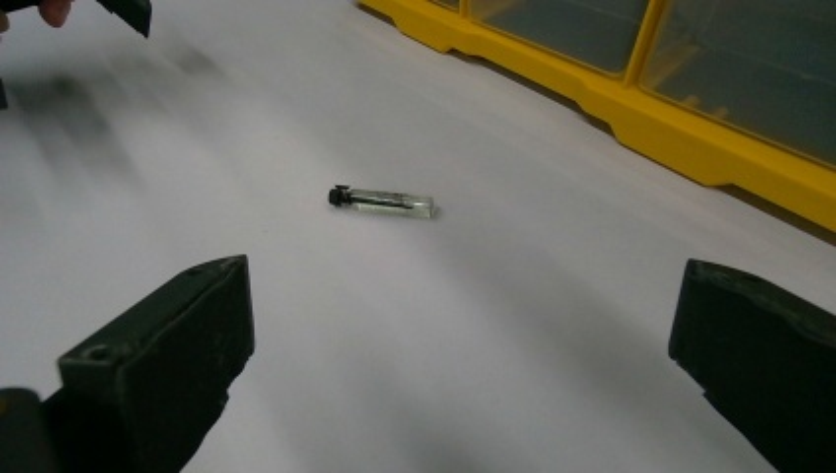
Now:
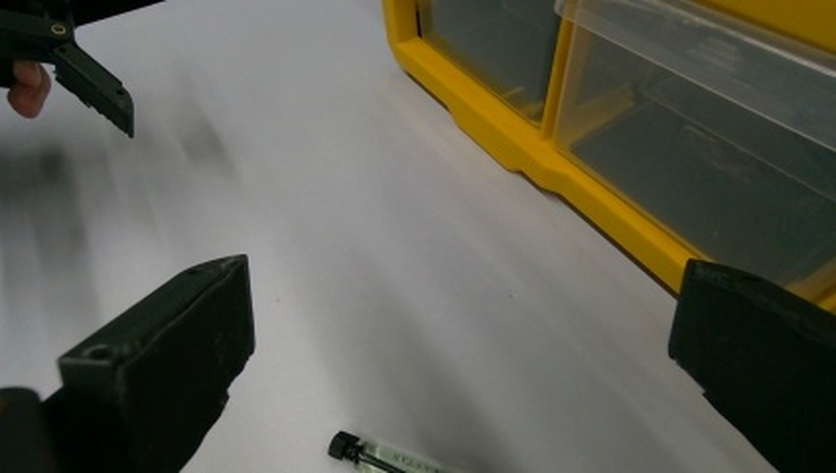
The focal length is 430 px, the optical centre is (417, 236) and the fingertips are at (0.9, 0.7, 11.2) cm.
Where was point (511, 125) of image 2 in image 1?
[438, 12]
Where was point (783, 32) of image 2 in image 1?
out of view
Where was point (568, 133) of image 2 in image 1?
[480, 10]
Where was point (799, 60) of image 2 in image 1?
out of view
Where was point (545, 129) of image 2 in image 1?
[462, 10]
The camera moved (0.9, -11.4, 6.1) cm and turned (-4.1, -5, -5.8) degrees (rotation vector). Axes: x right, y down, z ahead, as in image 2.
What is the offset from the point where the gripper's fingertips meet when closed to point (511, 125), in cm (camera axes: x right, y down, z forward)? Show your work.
Same point in image 1: (438, 12)
Lens distortion: small
Corrected for the turn = (438, 12) rotated by (4.1, 5, 5.8) degrees = (503, -26)
Shift in y = -26 - 125 = -151 px
Pixels from centre = -26 - 236 = -262 px
Depth = (focal length × move down - pixels from centre × move ahead) / shift = (430 × (-11.4) - (-262) × 6.1) / (-151) = (-4902 - (-1598.2)) / (-151) = -3303.8 / (-151) = 21.9 cm
Right of the camera = (x - centre x) × depth / focal length = (511 - 417) × 21.9 / 430 = 4.8 cm
Down from the camera = (y - centre y) × depth / focal length = (125 - 236) × 21.9 / 430 = -5.7 cm
From the fingertips = (right, down, depth) - fingertips = (4.8, -5.7, 21.9) - (0.9, 0.7, 11.2) = (3.9, -6.4, 10.7) cm
Between the fingers? no
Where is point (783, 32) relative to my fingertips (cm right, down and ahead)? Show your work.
Same point in image 1: out of view, so can't triangulate
Depth by eye ≈ 10.4 cm
Right of the camera = (x - centre x) × depth / focal length = (783 - 417) × 10.4 / 430 = 8.9 cm
Down from the camera = (y - centre y) × depth / focal length = (32 - 236) × 10.4 / 430 = -4.9 cm
From the fingertips = (right, down, depth) - fingertips = (8.9, -4.9, 10.4) - (0.9, 0.7, 11.2) = (8.0, -5.6, -0.8) cm
Between the fingers? no
